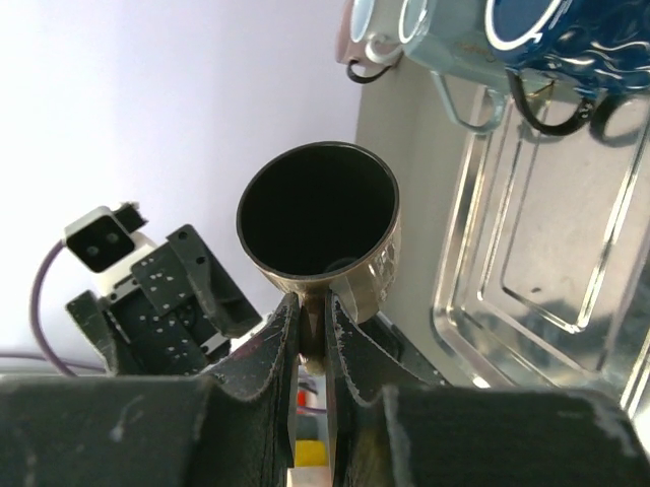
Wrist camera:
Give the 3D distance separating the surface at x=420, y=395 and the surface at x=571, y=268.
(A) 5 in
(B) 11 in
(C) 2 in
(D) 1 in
B
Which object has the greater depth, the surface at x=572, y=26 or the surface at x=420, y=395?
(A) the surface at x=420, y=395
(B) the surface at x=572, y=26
B
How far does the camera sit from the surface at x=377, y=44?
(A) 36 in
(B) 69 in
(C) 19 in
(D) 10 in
C
